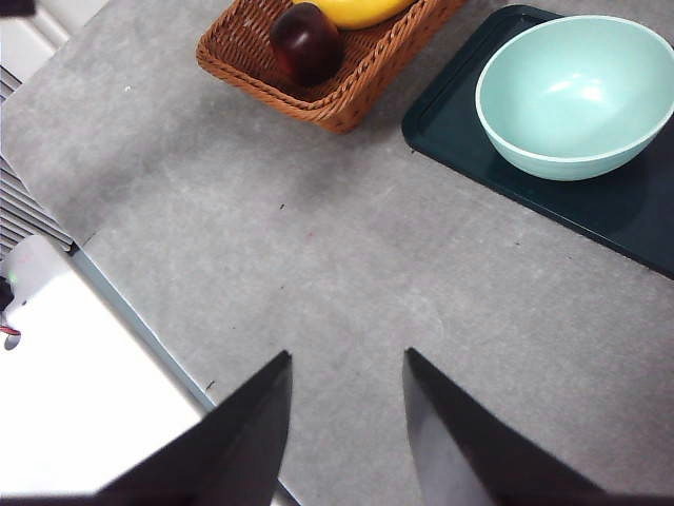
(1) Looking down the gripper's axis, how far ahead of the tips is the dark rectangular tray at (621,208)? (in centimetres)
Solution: Approx. 20.2 cm.
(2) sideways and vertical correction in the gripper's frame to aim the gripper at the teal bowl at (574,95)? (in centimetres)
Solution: Move the gripper 17.1 cm right and 5.2 cm up.
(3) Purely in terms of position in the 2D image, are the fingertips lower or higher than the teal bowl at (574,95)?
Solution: The fingertips are lower in the 2D image.
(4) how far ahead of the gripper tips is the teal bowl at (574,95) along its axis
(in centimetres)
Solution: 27.1 cm in the pointing direction.
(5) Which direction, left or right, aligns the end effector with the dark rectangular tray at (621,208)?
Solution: Right.
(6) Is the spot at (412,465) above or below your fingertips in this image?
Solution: The spot at (412,465) appears below the fingertips in the image.
